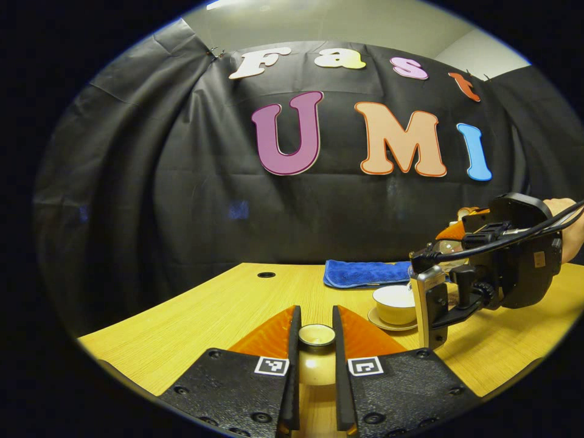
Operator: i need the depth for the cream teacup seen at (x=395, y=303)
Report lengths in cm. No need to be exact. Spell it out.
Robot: twenty-two centimetres
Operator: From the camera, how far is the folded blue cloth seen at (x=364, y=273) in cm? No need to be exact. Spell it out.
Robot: forty-one centimetres
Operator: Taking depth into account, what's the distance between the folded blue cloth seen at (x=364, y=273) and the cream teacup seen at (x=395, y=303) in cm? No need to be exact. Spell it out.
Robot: nineteen centimetres
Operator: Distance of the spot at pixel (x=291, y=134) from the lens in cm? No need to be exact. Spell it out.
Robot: sixty-one centimetres
